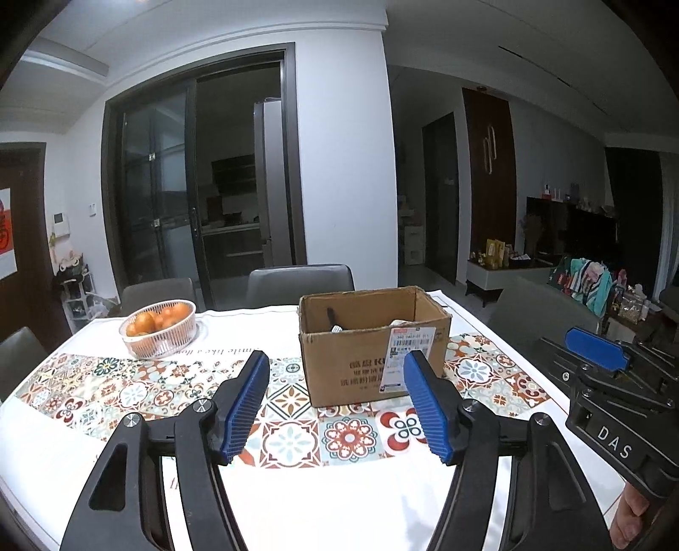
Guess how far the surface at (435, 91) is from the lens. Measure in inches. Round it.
Looks like 87 inches.
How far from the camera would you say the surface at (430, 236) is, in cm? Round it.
The camera is 349 centimetres from the surface at (430, 236).
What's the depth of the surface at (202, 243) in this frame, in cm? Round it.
The depth is 160 centimetres.
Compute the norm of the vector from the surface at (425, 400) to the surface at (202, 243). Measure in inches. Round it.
Around 71 inches.
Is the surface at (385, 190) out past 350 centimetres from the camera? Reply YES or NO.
NO
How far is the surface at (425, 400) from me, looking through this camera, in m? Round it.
0.09 metres, roughly.
